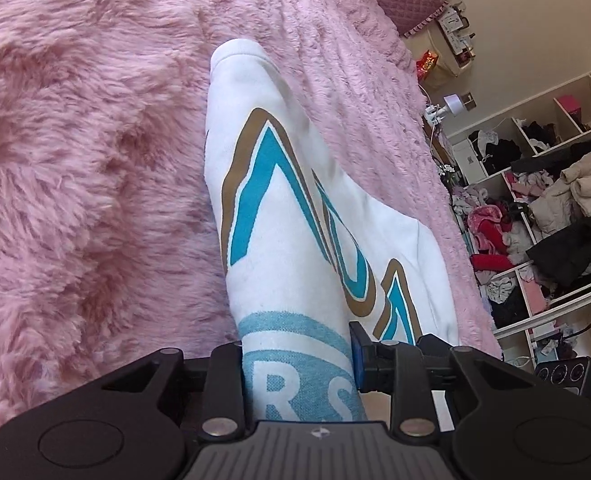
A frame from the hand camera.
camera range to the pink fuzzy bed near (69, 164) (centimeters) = 9.6
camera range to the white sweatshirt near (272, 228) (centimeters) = 11.4
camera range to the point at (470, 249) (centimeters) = 205.1
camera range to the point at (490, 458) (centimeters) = 4.6
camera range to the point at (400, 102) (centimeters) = 101.6
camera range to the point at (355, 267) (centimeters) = 19.5
